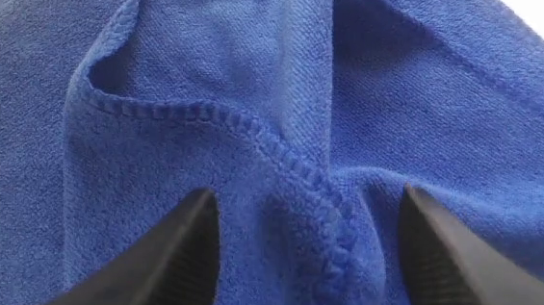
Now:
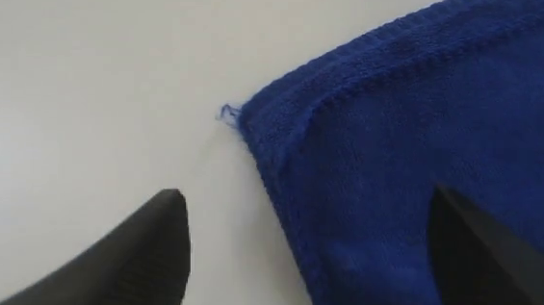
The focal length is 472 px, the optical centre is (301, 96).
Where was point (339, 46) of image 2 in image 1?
out of view
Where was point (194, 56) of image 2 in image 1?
out of view
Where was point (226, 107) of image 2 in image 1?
out of view
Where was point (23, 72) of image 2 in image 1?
out of view
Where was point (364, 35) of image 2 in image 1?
out of view
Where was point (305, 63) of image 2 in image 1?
out of view
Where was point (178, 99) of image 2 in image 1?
out of view
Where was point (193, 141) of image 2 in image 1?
out of view
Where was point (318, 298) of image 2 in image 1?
out of view
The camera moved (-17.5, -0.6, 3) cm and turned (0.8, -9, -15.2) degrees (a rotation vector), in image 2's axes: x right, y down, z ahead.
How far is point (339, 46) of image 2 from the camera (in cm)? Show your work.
In image 1: out of view, so can't triangulate
Estimated depth ≈ 16.2 cm
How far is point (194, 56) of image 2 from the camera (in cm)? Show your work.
In image 1: out of view, so can't triangulate
Estimated depth ≈ 17.1 cm
